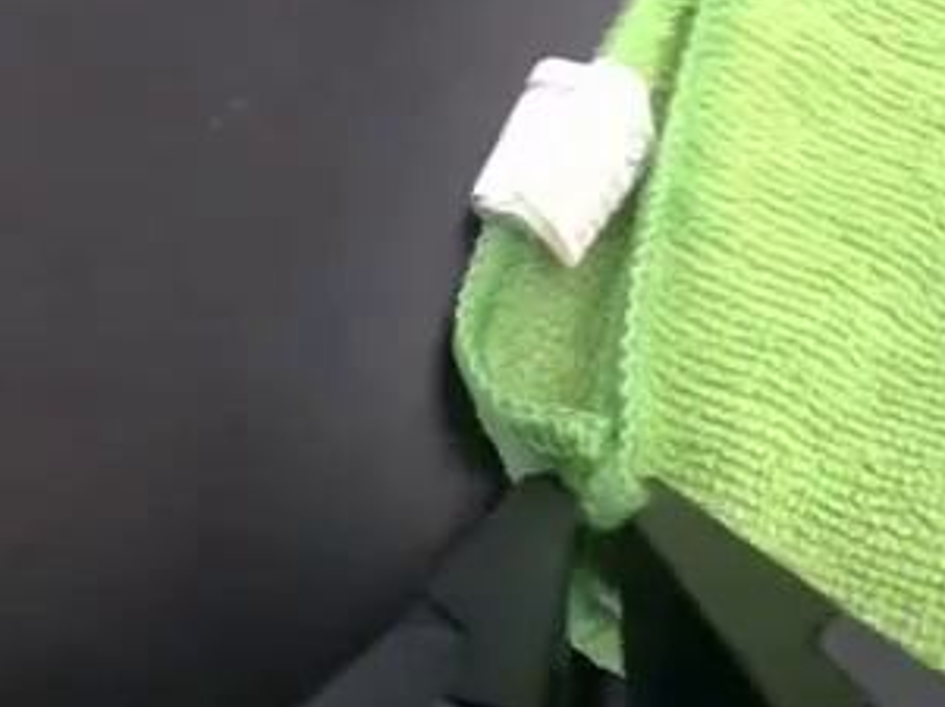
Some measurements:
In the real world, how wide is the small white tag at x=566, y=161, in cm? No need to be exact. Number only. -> 2
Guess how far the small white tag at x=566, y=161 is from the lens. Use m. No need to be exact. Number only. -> 0.13
